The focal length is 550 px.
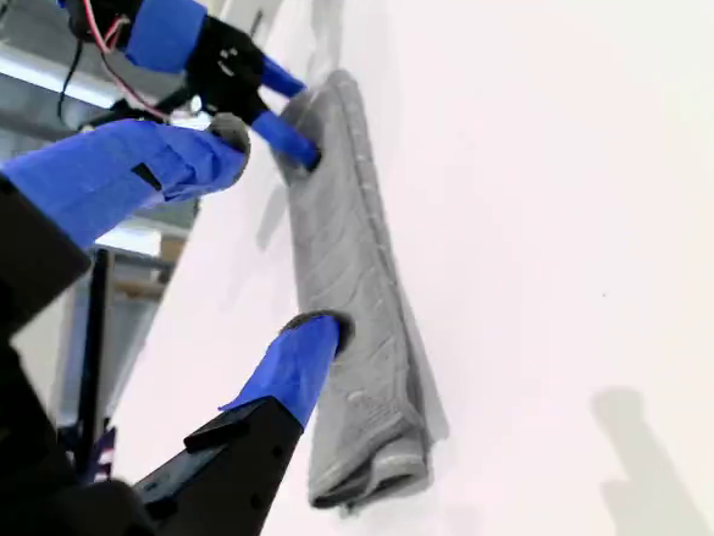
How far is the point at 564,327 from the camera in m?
0.228

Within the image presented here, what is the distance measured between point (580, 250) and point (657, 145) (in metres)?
0.049

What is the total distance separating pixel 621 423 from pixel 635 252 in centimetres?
6.4

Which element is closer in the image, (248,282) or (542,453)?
(542,453)

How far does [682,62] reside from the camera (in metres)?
0.207

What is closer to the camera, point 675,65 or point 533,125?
point 675,65

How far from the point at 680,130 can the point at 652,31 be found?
0.049m

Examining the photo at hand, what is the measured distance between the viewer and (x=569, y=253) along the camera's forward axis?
0.233m

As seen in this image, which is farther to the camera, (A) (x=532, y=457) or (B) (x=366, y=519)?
(B) (x=366, y=519)

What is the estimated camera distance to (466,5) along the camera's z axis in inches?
13.42

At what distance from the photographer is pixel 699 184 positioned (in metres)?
0.191

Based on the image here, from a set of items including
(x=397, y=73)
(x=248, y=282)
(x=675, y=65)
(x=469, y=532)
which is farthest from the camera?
(x=248, y=282)

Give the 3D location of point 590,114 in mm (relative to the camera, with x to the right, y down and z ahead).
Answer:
(102, -68, 240)

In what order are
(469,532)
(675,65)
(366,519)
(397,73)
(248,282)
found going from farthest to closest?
(248,282), (397,73), (366,519), (469,532), (675,65)

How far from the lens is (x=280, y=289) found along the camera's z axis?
1.727 ft

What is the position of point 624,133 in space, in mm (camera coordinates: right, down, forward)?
(109, -55, 223)

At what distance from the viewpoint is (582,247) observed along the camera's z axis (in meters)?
0.229

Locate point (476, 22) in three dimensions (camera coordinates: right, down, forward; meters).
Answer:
(0.071, -0.146, 0.328)

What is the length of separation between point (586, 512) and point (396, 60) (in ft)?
1.059

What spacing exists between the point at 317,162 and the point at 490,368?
0.943ft

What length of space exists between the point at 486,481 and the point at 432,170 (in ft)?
0.589

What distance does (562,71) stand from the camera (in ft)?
0.854

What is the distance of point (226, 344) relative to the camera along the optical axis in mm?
631
